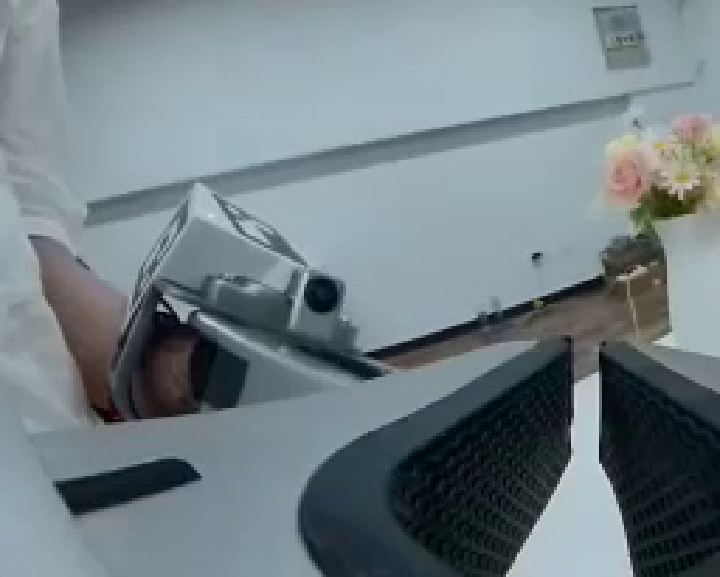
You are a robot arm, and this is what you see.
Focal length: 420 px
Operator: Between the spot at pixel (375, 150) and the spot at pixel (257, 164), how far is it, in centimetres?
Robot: 74 cm.
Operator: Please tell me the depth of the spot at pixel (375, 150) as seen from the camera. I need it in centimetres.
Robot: 274 cm.
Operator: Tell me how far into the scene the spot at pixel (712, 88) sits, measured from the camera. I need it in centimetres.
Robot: 217 cm.
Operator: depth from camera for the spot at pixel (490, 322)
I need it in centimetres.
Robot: 287 cm.
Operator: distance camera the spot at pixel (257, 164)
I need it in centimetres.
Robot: 279 cm.
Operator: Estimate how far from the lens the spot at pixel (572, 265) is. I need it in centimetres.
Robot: 282 cm.
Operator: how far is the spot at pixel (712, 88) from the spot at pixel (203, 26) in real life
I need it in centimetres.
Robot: 373 cm.
